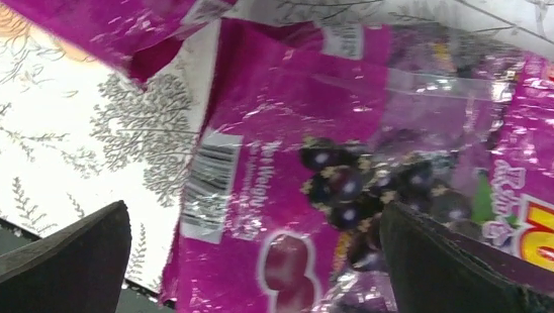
measured distance the surface at [377, 93] to the surface at [421, 126] (cm)	2.2
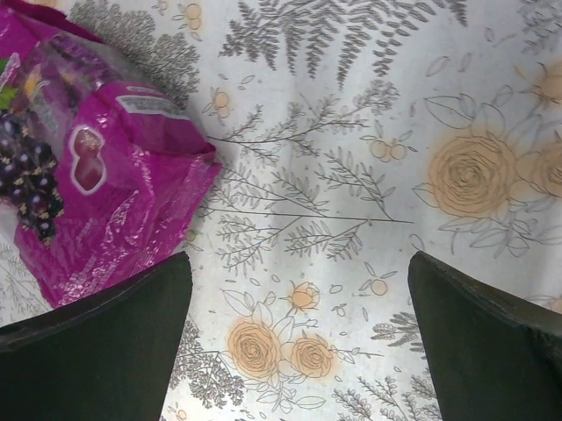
measured distance the surface at [549, 139] to the surface at [51, 46] (cm)	26.2
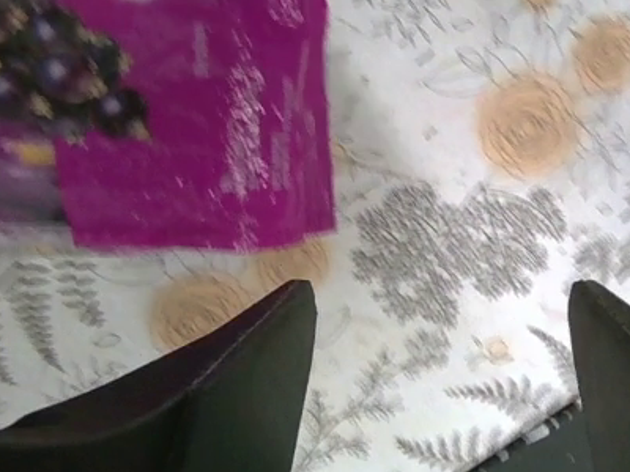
measured distance the surface at [402, 351] to the surface at [553, 206] (cm)	8.4
